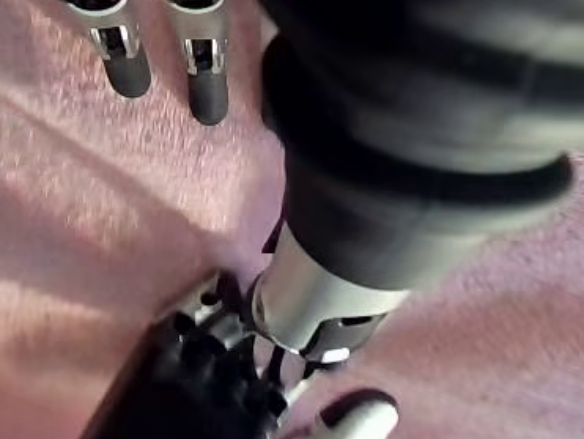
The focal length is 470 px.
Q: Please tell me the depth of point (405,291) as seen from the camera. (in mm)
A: approx. 84 mm
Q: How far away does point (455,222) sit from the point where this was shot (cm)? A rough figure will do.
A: approx. 6 cm
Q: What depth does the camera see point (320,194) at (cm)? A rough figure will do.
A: approx. 7 cm
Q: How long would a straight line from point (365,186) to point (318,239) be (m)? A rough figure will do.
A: approx. 0.02 m
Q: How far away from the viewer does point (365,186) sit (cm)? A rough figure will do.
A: approx. 6 cm
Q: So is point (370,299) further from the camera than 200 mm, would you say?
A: no
